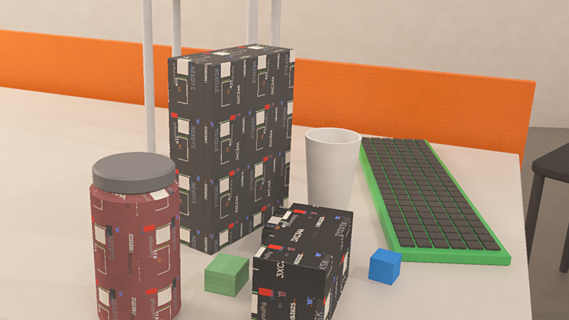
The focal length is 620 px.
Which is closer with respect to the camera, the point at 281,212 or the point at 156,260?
the point at 156,260

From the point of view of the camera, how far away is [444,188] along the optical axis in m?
0.863

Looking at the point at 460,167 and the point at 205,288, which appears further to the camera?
the point at 460,167

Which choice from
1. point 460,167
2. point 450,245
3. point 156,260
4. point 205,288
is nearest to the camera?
point 156,260

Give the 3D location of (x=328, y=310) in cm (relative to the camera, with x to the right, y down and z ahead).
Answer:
(3.8, 13.3, 54.3)

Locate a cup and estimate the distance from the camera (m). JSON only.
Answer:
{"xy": [331, 166], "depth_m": 0.724}

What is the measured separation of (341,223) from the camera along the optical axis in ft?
1.937

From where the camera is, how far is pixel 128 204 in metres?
0.491

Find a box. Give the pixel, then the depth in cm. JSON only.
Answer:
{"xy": [230, 140], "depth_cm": 65.9}

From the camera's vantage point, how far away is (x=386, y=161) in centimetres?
95.4

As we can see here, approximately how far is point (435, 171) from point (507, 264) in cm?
26.2

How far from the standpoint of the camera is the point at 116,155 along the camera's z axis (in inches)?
21.18

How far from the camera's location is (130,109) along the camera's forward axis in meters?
1.251

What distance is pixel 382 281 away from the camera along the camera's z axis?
0.634 m

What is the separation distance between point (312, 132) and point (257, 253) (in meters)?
0.271

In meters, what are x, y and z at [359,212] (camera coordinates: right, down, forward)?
(0.098, 0.069, 0.804)

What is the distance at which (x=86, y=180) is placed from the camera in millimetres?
874

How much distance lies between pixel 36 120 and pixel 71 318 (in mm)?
688

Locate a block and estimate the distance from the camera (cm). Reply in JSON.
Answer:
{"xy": [384, 266], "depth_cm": 62.8}

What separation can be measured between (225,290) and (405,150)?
0.508m
